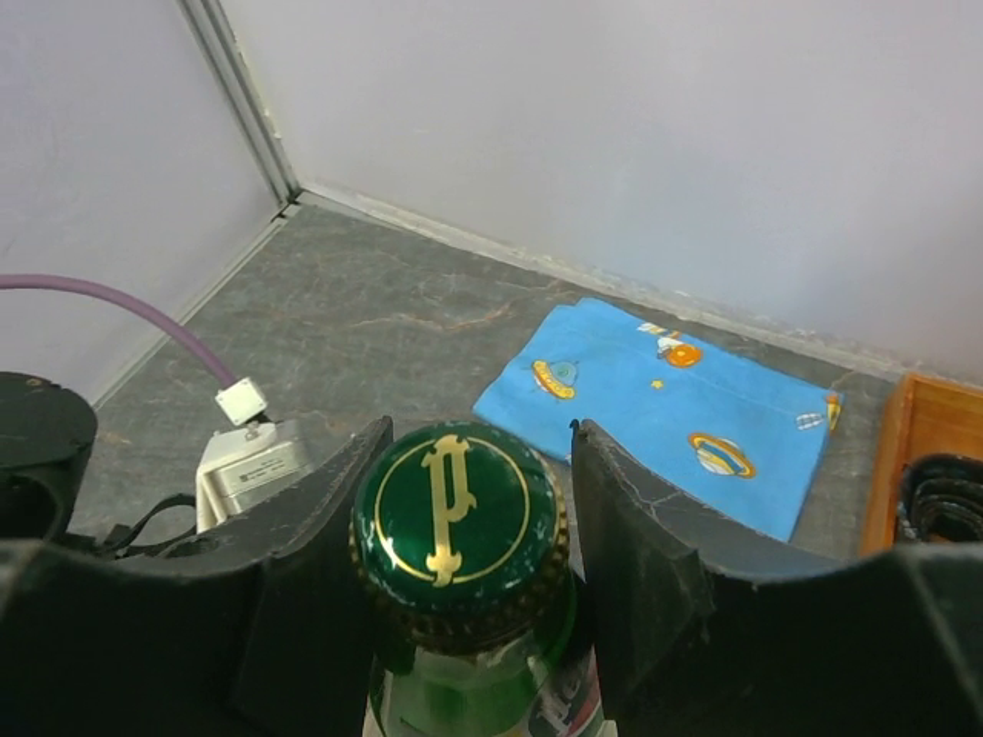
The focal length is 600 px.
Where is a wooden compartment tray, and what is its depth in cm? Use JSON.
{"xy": [933, 415], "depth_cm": 51.0}
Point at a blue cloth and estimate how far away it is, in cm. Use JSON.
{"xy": [728, 429], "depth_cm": 52.5}
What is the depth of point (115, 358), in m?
0.680
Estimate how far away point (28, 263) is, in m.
0.601
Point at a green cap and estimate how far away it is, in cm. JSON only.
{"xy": [458, 541], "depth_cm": 9.3}
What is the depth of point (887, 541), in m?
0.418
